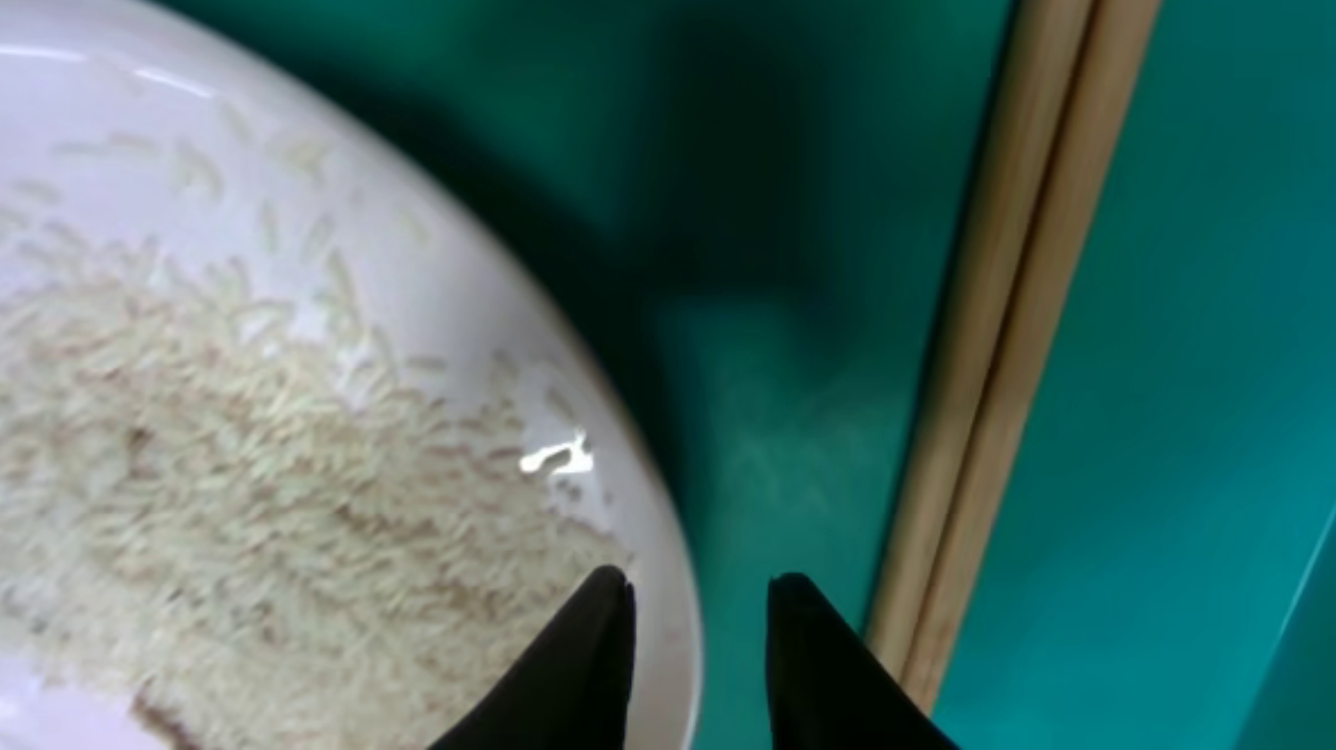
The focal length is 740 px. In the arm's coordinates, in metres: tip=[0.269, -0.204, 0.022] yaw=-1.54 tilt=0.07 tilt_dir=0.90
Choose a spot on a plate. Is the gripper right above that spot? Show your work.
Plate: pixel (151, 137)
Going straight down, the gripper lands at: (705, 483)
Error right in the picture ~ -0.075 m
Error up in the picture ~ 0.054 m
Picture right, in the arm's axes = (cos(yaw), sin(yaw)) = (cos(-1.54), sin(-1.54)) = (0.031, -1.000)
Picture up, in the arm's axes = (-sin(yaw), cos(yaw)) = (1.000, 0.031)
Move = error right * picture right + error up * picture up = -0.075 * (0.031, -1.000) + 0.054 * (1.000, 0.031) = (0.052, 0.077) m
Goal = tip + move = (0.269, -0.204) + (0.052, 0.077) = (0.321, -0.127) m
Length of the move = sqrt(0.052**2 + 0.077**2) = 0.093 m
Lined up (within 0.02 m)? 0.093 >= 0.02, so no
